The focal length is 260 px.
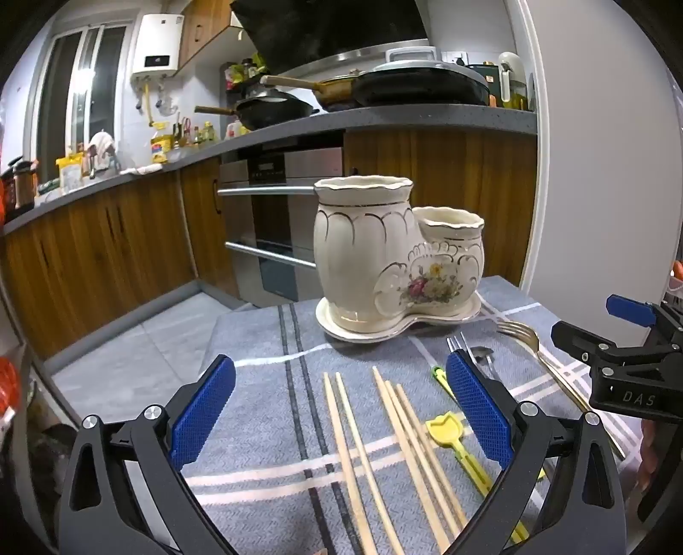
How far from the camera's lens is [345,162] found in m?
0.584

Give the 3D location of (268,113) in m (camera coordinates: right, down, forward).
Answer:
(-0.314, -0.725, 0.932)

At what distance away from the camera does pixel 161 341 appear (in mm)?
1009

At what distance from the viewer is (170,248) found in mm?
1198

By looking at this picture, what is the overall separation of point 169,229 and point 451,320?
4.640 ft

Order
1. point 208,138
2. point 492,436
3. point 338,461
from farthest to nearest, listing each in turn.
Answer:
1. point 208,138
2. point 338,461
3. point 492,436

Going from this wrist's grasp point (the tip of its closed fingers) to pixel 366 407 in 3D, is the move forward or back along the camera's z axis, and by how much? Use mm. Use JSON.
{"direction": "forward", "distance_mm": 59}

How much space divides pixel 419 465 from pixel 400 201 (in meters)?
0.192

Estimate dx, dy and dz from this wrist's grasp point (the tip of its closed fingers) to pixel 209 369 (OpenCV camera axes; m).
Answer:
(-0.052, 0.000, -0.039)

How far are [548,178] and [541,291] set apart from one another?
178 mm

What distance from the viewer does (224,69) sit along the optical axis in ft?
4.109

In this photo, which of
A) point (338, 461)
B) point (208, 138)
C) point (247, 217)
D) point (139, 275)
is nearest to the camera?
point (338, 461)

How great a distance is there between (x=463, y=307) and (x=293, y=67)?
56.71 inches

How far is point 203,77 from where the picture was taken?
1.185 meters

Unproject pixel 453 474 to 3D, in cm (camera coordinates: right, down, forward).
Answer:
(7.2, 12.4, 12.6)

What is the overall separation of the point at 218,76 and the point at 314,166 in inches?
59.85

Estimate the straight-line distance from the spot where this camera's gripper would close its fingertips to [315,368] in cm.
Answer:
11.0

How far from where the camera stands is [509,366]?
20.9 cm

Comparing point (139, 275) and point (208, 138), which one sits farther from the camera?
point (208, 138)

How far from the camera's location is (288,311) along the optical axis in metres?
0.307

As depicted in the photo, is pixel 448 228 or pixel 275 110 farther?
pixel 275 110

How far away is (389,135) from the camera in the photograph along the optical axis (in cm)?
49.6

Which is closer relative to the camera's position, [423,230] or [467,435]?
[467,435]

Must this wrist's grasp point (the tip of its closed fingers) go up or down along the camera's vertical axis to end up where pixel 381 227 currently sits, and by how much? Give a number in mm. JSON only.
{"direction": "up", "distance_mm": 76}

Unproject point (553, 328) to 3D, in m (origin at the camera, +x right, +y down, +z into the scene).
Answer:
(0.145, 0.032, 0.136)

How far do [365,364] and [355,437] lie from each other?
80 millimetres

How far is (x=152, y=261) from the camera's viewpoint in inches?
44.29
